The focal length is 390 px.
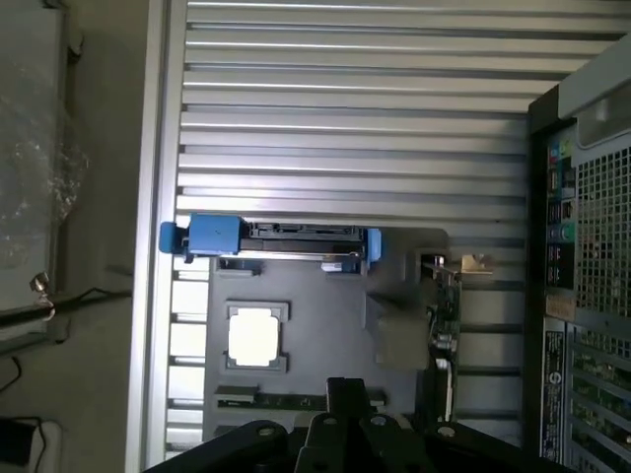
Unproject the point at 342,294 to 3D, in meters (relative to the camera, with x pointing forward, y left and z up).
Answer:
(0.352, -0.025, -0.048)

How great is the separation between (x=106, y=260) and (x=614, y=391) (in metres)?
1.301

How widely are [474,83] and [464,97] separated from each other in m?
0.016

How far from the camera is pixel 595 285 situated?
27.6cm

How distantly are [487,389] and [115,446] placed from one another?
126.6 cm

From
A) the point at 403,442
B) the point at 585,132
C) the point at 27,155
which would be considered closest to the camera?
the point at 403,442

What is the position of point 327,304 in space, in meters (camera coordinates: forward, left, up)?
(0.352, -0.012, -0.058)

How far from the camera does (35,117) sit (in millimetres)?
1079

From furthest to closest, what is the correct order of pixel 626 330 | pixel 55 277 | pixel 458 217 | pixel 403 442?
pixel 55 277 → pixel 458 217 → pixel 626 330 → pixel 403 442

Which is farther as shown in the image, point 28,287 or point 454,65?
point 28,287

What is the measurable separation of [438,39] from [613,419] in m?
0.346

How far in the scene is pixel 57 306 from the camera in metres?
0.454

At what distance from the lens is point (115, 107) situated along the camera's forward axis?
126.1 centimetres

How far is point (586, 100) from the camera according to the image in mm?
273

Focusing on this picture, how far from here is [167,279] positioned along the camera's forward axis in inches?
14.25

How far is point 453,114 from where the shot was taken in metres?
0.364

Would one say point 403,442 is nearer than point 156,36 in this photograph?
Yes

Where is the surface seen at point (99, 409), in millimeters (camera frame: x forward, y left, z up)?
(1212, 680, -532)

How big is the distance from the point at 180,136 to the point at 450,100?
0.845 ft

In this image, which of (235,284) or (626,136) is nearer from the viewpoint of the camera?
(626,136)

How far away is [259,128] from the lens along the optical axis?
369mm

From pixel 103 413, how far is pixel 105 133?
897mm

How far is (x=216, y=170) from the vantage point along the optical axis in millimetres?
368
